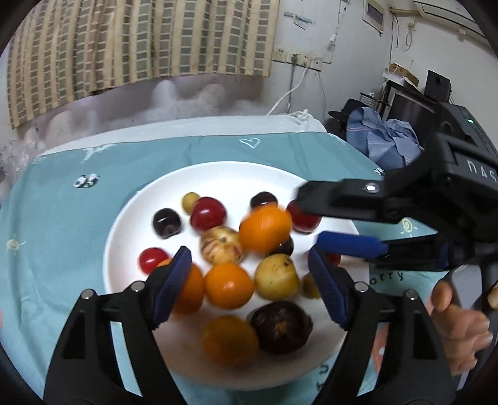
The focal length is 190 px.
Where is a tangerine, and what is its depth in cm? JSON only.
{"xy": [265, 229], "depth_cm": 14.9}
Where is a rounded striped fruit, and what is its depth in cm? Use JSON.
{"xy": [222, 245], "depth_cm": 15.4}
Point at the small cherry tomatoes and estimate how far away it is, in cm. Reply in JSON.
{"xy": [152, 259], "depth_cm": 14.1}
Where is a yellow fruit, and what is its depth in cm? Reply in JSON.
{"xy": [276, 276], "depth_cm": 13.6}
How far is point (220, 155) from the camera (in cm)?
32.9
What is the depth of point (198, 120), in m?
0.46
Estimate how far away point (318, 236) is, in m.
0.15
